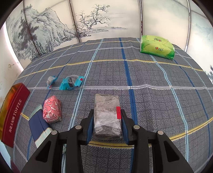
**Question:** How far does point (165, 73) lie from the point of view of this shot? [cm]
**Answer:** about 17.9 centimeters

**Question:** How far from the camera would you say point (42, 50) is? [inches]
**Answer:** about 23.4 inches

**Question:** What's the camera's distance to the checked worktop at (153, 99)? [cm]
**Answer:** about 13.4 centimeters

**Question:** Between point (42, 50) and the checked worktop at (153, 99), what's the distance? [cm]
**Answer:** about 96.1 centimeters

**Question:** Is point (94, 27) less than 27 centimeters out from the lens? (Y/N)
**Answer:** N

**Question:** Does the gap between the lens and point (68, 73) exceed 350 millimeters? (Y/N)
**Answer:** N

